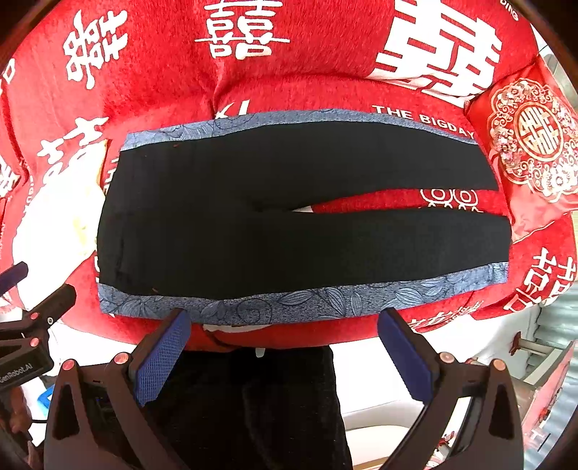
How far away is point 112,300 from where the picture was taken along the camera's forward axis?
31.7 cm

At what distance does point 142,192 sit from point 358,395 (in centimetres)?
110.7

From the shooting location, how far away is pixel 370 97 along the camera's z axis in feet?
1.212

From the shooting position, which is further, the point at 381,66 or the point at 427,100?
the point at 427,100

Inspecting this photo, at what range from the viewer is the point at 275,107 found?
37.2cm

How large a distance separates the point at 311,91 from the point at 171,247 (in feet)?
1.319

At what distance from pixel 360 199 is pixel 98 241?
494 mm

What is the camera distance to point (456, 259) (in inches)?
11.91

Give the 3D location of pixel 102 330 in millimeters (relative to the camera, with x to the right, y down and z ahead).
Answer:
(-407, 190, 344)

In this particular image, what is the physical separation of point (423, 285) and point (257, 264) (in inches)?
10.60

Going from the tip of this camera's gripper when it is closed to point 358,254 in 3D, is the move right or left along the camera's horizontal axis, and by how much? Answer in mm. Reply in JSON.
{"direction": "right", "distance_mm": 106}

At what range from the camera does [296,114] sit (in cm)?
35.7

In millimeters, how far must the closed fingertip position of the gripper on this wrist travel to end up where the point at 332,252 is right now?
197

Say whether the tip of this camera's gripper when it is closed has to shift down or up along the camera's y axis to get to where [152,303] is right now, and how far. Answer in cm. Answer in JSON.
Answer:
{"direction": "down", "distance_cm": 6.3}

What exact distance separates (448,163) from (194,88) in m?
0.556

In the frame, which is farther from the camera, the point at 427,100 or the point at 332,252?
the point at 427,100

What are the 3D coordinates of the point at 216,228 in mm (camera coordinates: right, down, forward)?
(-103, -25, 327)

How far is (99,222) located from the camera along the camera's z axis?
0.331 meters

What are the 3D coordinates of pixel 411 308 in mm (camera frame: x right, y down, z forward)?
(217, 107, 322)

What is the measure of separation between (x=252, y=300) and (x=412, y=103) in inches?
21.12

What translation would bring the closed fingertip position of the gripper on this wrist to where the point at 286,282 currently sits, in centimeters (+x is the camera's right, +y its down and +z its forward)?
(0.2, 1.6, 18.4)

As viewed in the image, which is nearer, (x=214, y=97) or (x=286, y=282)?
(x=286, y=282)

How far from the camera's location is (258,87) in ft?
1.255

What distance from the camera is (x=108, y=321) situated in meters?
0.338

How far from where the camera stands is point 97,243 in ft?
1.068
